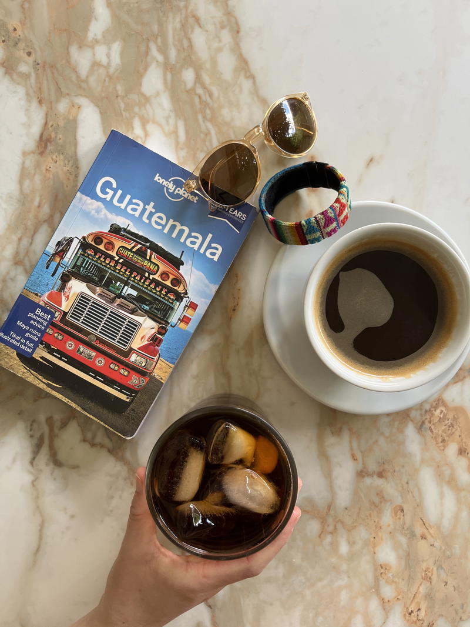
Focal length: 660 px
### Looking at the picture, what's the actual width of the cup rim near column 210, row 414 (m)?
0.089

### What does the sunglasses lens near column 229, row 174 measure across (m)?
0.045

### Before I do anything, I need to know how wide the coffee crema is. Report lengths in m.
0.092

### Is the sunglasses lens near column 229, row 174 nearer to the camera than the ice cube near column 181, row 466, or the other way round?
ice cube

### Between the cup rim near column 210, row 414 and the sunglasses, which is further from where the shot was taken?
sunglasses

